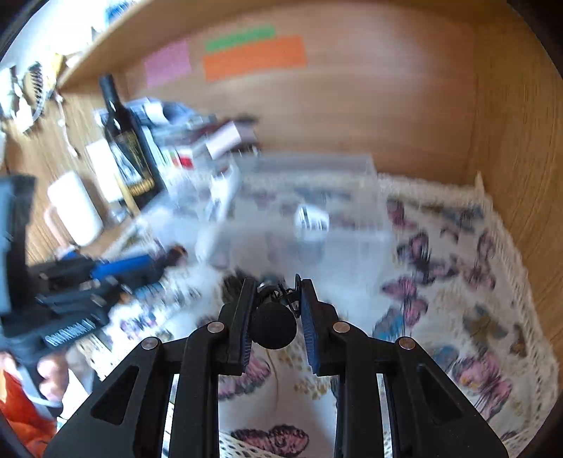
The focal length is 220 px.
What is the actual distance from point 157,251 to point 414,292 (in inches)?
12.66

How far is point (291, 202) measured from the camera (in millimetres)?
322

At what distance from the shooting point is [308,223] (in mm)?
227

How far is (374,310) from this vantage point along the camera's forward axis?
17.7cm

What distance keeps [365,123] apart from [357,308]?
313mm

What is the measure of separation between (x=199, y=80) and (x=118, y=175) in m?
0.264

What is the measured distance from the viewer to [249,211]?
31.8cm

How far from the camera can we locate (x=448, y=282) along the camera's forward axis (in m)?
0.177

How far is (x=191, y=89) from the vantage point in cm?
37.0

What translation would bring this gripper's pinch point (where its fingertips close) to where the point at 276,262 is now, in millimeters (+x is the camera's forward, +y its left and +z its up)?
(108, 1, 5)

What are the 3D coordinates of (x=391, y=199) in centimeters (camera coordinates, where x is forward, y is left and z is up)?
(29.9, -17.7, 5.3)

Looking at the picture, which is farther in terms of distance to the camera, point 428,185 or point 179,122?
point 179,122

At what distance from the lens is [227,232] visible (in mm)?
287

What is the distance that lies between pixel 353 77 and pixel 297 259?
312 millimetres

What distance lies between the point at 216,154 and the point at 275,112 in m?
0.137

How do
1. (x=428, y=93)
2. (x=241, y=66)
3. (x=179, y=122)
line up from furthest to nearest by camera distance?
(x=179, y=122)
(x=241, y=66)
(x=428, y=93)

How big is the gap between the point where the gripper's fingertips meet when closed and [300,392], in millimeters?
86

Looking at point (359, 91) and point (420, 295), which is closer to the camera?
point (420, 295)

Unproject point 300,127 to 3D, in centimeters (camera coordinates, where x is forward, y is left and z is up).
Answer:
(37.3, -4.5, 20.0)

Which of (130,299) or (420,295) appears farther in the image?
(130,299)

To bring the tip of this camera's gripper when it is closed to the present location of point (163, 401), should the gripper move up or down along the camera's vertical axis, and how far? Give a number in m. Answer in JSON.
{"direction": "down", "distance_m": 0.020}

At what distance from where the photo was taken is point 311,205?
0.311 metres

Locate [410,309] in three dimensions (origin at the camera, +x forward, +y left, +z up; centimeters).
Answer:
(16.8, -12.7, -7.2)

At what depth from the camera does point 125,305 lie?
208 mm

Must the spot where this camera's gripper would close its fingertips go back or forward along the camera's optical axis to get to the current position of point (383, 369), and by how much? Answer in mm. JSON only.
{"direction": "back", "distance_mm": 67}

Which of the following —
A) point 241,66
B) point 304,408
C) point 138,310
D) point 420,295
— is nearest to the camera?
point 304,408
